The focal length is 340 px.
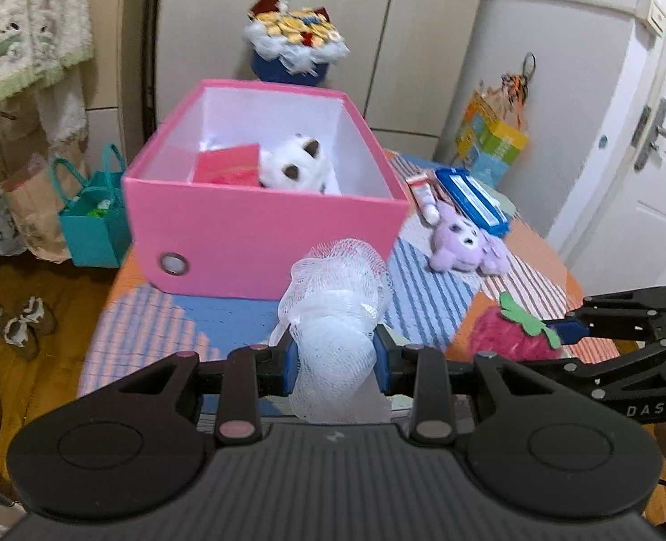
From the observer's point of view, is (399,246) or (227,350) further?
(399,246)

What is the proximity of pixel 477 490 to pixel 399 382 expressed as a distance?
62 mm

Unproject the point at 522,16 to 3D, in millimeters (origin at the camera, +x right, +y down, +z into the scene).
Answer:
(602, -790, 698)

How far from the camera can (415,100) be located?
1.077m

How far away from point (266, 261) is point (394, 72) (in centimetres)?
102.2

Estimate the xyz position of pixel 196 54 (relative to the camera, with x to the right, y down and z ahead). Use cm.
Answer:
(-40.6, -63.2, 78.0)

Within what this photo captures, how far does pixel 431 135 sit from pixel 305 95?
0.935 meters

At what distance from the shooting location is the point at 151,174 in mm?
235

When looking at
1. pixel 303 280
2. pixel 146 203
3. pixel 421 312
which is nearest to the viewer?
pixel 303 280

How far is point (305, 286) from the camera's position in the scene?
15.5cm

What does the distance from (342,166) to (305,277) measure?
0.971 feet

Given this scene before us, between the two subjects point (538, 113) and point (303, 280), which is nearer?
point (303, 280)

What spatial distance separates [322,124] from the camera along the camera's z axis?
0.448 m

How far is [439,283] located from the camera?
0.345 meters

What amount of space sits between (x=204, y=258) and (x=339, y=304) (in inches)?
5.50

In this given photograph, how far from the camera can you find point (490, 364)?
8.8 centimetres

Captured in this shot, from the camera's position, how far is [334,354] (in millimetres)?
129

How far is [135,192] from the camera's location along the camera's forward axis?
0.626ft

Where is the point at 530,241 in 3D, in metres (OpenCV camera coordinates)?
(0.312, -0.042, 0.463)

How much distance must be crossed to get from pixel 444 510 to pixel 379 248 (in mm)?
223

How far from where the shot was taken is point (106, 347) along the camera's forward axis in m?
0.213

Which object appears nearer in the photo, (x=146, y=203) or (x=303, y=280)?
(x=303, y=280)

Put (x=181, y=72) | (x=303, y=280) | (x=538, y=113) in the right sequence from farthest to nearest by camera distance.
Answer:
(x=181, y=72)
(x=538, y=113)
(x=303, y=280)
